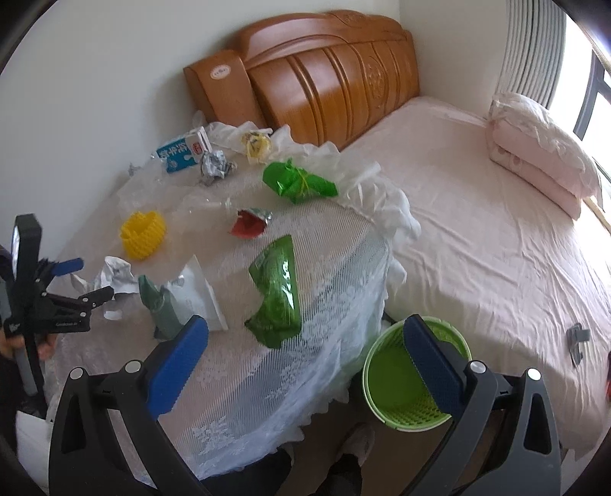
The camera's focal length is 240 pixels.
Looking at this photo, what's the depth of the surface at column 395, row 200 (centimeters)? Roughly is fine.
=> approx. 30 centimeters
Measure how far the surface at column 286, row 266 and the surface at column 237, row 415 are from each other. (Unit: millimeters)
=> approx. 180 millimeters
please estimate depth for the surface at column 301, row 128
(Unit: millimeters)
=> approx. 657 millimeters
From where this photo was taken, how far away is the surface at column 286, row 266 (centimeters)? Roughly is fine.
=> approx. 23 centimeters
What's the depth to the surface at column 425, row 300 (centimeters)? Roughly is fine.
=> approx. 54 centimeters
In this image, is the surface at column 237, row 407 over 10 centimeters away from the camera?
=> yes
